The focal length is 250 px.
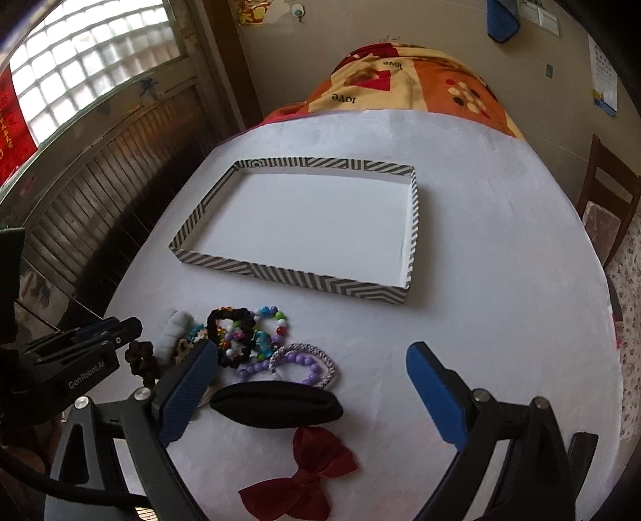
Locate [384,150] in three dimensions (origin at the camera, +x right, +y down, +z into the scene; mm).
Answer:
(134, -220, 388)

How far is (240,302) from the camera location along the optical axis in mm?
291

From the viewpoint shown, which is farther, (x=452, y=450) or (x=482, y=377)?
(x=482, y=377)

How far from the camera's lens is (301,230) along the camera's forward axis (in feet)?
1.11

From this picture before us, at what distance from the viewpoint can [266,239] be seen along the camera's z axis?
0.34 m

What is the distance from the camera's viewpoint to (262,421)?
0.17 metres

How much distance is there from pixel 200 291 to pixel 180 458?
0.723 feet

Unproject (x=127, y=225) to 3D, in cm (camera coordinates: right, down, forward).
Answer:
(-41.9, -11.2, 44.3)

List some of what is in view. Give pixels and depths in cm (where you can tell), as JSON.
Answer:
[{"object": "black clip", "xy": [277, 405], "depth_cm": 17.6}, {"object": "wooden chair", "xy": [610, 205]}, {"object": "table", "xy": [501, 249], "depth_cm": 26.8}, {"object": "patterned orange cloth", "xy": [401, 84], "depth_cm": 41.0}, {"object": "red bow", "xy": [309, 477], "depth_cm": 15.5}]

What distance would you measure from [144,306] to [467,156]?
2.004ft

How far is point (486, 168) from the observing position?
0.34 m

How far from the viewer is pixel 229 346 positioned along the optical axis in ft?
0.81

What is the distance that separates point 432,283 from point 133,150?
642 millimetres

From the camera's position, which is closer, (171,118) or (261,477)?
(261,477)

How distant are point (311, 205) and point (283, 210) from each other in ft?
0.14

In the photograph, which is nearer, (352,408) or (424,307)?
(352,408)

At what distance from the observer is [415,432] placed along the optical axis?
0.18 metres

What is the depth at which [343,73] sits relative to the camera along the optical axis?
1.659 ft
